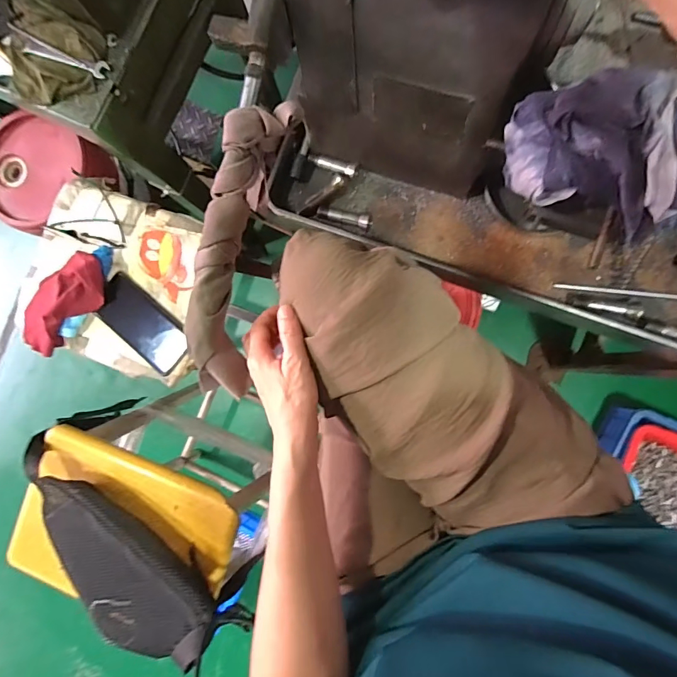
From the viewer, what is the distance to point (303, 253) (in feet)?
1.111

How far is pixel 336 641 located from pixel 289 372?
0.680 feet

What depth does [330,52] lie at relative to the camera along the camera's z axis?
1.275 feet

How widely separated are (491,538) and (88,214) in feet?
2.262

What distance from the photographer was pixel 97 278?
0.592 meters

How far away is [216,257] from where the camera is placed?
36.3 cm

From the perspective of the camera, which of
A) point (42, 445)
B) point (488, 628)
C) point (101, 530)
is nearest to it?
point (488, 628)

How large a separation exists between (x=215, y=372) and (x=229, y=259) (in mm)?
107

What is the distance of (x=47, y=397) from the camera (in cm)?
149.0

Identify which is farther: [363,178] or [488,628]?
[363,178]

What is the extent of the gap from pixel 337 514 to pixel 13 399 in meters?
1.592

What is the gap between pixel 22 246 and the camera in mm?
1350

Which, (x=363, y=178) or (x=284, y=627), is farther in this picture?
(x=363, y=178)

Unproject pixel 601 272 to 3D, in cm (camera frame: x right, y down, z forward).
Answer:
(33.4, -8.4, 52.0)

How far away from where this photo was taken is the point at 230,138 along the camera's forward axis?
35.2cm

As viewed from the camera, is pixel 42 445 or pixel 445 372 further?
pixel 42 445

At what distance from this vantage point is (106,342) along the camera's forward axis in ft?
2.078

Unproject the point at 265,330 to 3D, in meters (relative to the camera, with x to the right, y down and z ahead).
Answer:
(-0.067, -0.008, 0.374)

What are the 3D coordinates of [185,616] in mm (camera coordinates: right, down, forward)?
(-183, 333, 489)

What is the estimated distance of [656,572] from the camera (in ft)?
0.812

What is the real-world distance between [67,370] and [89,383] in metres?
0.089

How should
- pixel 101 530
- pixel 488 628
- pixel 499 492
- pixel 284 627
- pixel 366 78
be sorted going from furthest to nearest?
pixel 101 530
pixel 366 78
pixel 499 492
pixel 284 627
pixel 488 628

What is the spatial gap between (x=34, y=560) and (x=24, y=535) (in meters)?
0.039
